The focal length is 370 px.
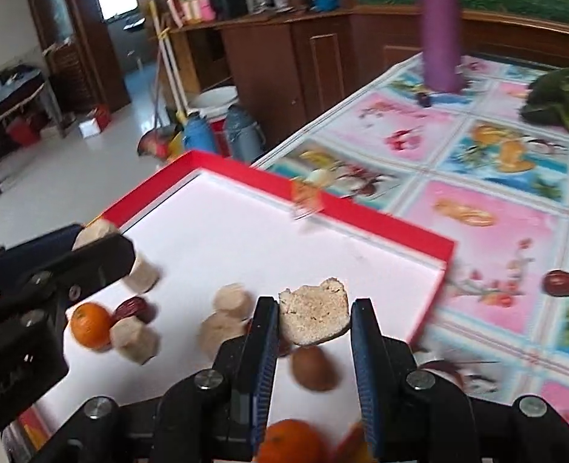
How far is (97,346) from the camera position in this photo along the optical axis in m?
0.22

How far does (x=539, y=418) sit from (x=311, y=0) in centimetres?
163.5

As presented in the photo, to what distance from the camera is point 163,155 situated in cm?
215.3

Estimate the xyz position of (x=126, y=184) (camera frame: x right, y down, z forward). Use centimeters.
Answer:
(-92.4, -26.3, 202.7)

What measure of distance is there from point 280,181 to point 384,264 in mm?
109

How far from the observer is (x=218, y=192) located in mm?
342

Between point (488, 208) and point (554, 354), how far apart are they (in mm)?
142

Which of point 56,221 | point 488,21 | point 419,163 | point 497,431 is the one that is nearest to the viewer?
point 497,431

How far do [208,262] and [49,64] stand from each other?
15.724 ft

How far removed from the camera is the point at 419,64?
538 mm

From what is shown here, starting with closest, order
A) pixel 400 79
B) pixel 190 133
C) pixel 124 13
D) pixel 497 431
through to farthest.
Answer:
1. pixel 497 431
2. pixel 400 79
3. pixel 190 133
4. pixel 124 13

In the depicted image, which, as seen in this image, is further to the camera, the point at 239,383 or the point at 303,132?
the point at 303,132

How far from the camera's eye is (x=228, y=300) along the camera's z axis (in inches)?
9.00

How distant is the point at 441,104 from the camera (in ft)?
1.43

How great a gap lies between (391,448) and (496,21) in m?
1.30

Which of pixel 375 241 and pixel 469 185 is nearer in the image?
pixel 375 241

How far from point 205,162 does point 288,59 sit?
1231 mm

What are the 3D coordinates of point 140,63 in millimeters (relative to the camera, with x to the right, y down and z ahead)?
(-1730, -1940, 3858)

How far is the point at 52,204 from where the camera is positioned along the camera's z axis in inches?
81.26

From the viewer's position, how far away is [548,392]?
15.6 centimetres

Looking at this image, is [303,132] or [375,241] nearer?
[375,241]

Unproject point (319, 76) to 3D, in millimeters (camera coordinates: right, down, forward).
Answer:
(137, -644, 1455)

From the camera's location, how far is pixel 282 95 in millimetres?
1564
